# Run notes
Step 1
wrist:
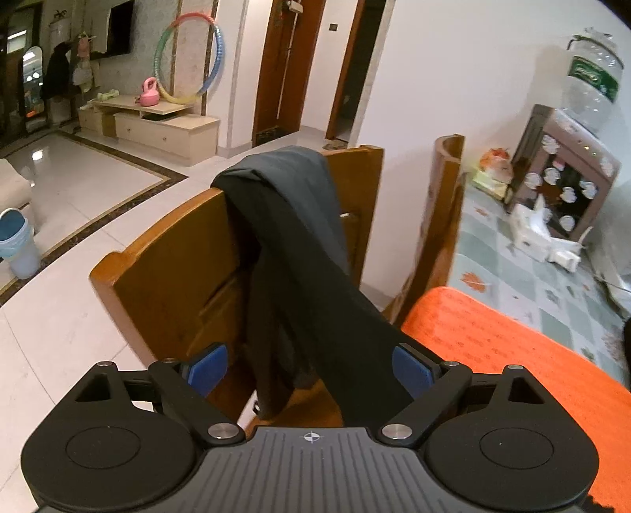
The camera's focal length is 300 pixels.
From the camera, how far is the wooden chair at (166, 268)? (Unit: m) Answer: It's roughly 0.20 m from the lens.
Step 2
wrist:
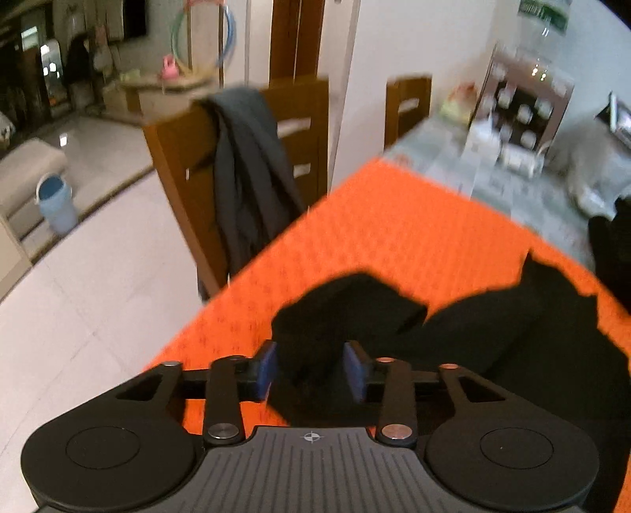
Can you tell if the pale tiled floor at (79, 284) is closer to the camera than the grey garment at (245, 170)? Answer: Nope
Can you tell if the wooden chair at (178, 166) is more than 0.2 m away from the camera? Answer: Yep
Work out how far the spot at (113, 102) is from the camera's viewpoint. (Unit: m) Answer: That's 2.70 m.
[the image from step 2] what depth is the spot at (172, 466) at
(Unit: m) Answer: Looks like 0.05 m.
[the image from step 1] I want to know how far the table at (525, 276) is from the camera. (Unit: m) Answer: 0.48 m from the camera.
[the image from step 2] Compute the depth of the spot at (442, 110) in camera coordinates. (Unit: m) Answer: Somewhere near 0.84 m.
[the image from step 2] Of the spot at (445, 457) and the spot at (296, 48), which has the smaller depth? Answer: Looks like the spot at (445, 457).
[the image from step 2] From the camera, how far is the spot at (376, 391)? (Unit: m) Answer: Somewhere near 0.09 m.
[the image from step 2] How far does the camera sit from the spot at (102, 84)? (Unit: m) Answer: Around 2.66 m.
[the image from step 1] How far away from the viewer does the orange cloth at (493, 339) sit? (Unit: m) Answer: Around 0.34 m.
